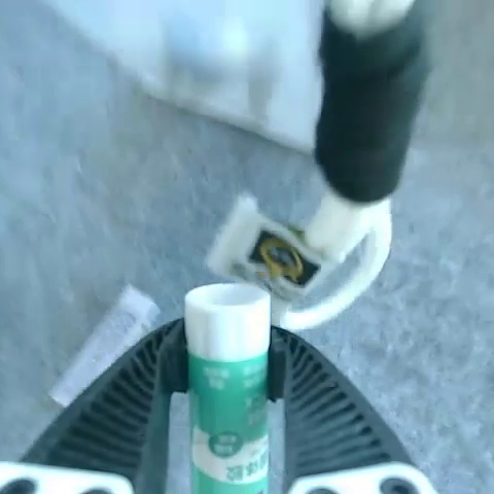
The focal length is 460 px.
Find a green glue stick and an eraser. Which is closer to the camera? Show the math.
Green glue stick: at (225, 390), depth ≈ 11.4 cm
Eraser: at (106, 346), depth ≈ 22.7 cm
Compare the depths: 11.4 < 22.7
Answer: green glue stick
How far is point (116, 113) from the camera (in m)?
0.277
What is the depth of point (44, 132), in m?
0.275
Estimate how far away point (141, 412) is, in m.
0.093
